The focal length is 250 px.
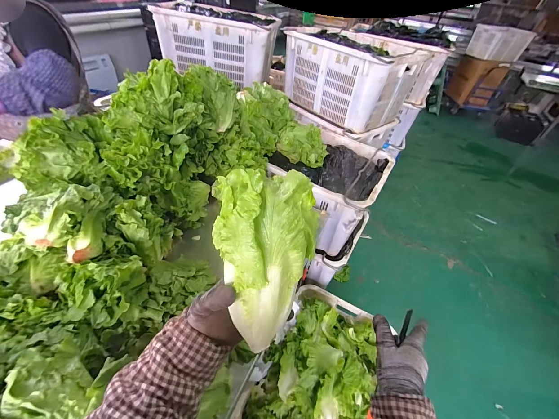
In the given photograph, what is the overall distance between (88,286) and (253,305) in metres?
0.39

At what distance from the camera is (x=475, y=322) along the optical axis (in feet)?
5.34

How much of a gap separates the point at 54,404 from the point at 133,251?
315 mm

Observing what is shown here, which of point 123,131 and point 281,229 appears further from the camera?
point 123,131

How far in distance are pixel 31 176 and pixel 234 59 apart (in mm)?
1248

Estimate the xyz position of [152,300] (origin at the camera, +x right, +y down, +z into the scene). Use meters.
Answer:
(-0.262, 0.186, 0.516)

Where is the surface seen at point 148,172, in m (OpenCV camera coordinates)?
(-0.362, -0.102, 0.694)

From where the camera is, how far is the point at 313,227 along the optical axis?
0.31m

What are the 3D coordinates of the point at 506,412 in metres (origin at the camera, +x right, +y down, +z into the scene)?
(1.193, 1.065, 1.315)

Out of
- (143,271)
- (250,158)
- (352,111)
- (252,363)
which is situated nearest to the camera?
(252,363)

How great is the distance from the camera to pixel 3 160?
0.91 m

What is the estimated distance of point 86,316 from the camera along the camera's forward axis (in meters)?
0.47

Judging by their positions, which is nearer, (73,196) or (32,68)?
(73,196)

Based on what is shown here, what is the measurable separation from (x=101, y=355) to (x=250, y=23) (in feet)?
5.24

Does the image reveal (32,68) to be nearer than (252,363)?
No

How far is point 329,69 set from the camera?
4.210ft

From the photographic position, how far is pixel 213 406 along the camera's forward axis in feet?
1.42

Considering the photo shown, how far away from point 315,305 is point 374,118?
0.97m

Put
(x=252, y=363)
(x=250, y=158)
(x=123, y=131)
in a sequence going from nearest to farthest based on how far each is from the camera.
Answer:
(x=252, y=363) → (x=123, y=131) → (x=250, y=158)

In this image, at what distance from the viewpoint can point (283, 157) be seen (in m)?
1.08

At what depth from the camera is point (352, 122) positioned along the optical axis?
1295 millimetres

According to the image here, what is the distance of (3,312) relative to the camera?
0.45m

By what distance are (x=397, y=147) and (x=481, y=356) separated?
1.54m
